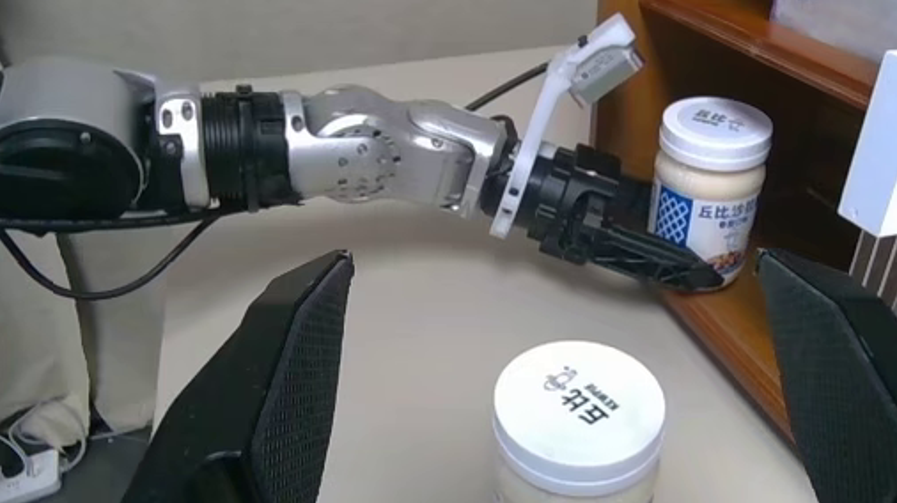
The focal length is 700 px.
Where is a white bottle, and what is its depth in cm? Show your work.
Position in the image: (580, 406)
Edges: (498, 461), (655, 463)
Apparent size = √((655 − 498)² + (463 − 461)²) = 157 px
True size ≈ 4.7 cm
Distance from the camera = focal length × true size / apparent size = 700 × 4.7 / 157 = 21.0 cm
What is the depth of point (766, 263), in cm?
11.0
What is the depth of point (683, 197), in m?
0.355
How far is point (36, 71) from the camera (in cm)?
30.0
